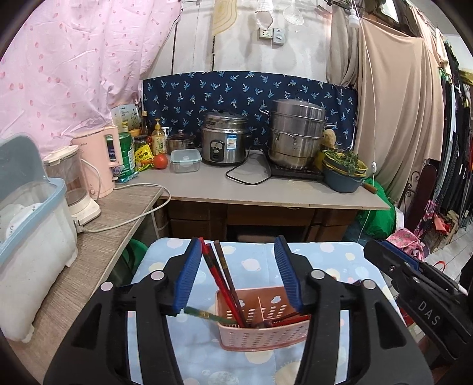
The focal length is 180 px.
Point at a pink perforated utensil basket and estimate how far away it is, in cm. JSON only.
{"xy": [248, 340], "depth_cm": 20.3}
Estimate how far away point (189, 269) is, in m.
0.090
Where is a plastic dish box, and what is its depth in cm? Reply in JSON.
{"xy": [184, 160], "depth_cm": 79.9}
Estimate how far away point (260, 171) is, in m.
0.901
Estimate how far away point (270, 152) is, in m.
0.891
